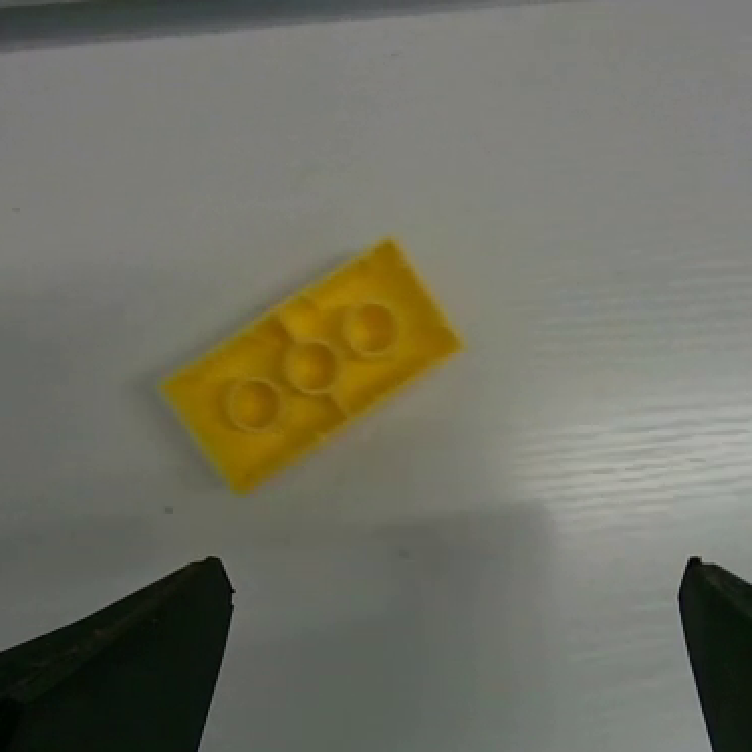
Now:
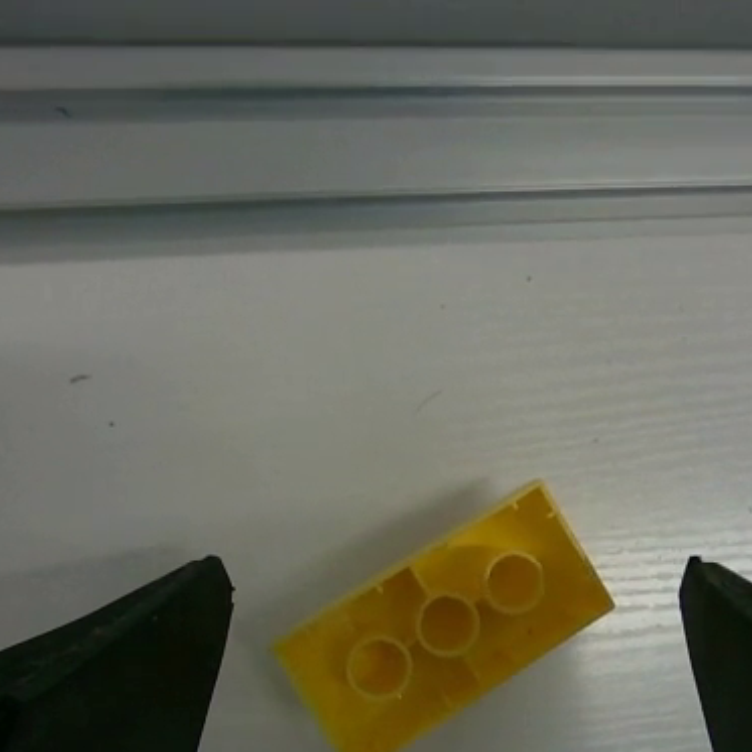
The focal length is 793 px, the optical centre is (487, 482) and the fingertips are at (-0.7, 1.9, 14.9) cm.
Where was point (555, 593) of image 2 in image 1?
[411, 339]
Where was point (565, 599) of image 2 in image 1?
[422, 344]
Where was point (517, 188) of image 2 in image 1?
out of view
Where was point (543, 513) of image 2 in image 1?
[395, 264]
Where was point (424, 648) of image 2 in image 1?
[294, 387]
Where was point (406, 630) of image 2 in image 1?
[277, 372]
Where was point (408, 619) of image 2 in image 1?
[278, 363]
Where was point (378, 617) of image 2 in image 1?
[252, 362]
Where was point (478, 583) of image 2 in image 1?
[339, 330]
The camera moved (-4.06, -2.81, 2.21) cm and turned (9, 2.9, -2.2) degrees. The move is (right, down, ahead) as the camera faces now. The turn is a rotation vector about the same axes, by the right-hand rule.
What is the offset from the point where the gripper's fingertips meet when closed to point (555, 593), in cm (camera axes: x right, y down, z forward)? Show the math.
In image 1: (411, 339)
Lens distortion: small
Without the rotation = (411, 339) rotated by (-9, -2.9, 2.2) degrees = (375, 461)
Disparity in x = 375 − 555 = -180 px
Pixels from centre = 375 − 487 = -112 px
Depth = (focal length × move right − pixels from centre × move ahead) / disparity = (793 × (-4.06) − (-112) × 2.21) / (-180) = (-3219.58 − (-247.52)) / (-180) = -2972.06 / (-180) = 16.5 cm
Right of the camera = (x − centre x) × depth / focal length = (555 − 487) × 16.5 / 793 = 1.4 cm
Down from the camera = (y − centre y) × depth / focal length = (593 − 482) × 16.5 / 793 = 2.3 cm
Offset = (right, down, depth) − fingertips = (1.4, 2.3, 16.5) − (-0.7, 1.9, 14.9) = (2.1, 0.4, 1.6) cm
Between the fingers? maybe
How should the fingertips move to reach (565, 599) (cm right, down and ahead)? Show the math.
In image 1: (422, 344)
Lens distortion: small
Without the rotation = (422, 344) rotated by (-9, -2.9, 2.2) degrees = (386, 466)
Disparity in x = 386 − 565 = -179 px
Pixels from centre = 386 − 487 = -101 px
Depth = (focal length × move right − pixels from centre × move ahead) / disparity = (793 × (-4.06) − (-101) × 2.21) / (-179) = (-3219.58 − (-223.21)) / (-179) = -2996.37 / (-179) = 16.7 cm
Right of the camera = (x − centre x) × depth / focal length = (565 − 487) × 16.7 / 793 = 1.6 cm
Down from the camera = (y − centre y) × depth / focal length = (599 − 482) × 16.7 / 793 = 2.5 cm
Offset = (right, down, depth) − fingertips = (1.6, 2.5, 16.7) − (-0.7, 1.9, 14.9) = (2.3, 0.6, 1.8) cm
Between the fingers? no
